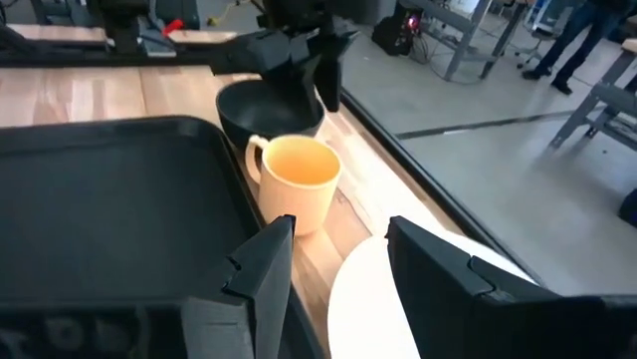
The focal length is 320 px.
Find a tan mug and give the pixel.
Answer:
(298, 181)

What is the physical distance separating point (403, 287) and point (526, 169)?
2.796 metres

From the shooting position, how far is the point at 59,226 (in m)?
0.334

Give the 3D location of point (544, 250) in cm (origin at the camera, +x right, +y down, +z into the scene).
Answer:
(128.2, 39.6, 181.2)

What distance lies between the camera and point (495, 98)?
10.907 feet

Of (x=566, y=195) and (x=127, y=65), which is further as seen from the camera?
(x=566, y=195)

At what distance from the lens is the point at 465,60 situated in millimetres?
3570

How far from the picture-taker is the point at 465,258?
0.075 metres

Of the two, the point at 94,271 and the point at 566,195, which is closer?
the point at 94,271

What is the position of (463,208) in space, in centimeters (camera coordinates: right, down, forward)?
(20.6, 4.0, 45.9)

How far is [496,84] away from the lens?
3632 millimetres

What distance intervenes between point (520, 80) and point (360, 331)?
14.770ft

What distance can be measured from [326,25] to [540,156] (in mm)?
2954

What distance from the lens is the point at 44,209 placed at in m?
0.346

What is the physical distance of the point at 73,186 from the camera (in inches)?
14.77

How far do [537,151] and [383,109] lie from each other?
1.325 m

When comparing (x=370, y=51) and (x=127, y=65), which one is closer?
(x=127, y=65)

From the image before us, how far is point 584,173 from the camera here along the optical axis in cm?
253.2
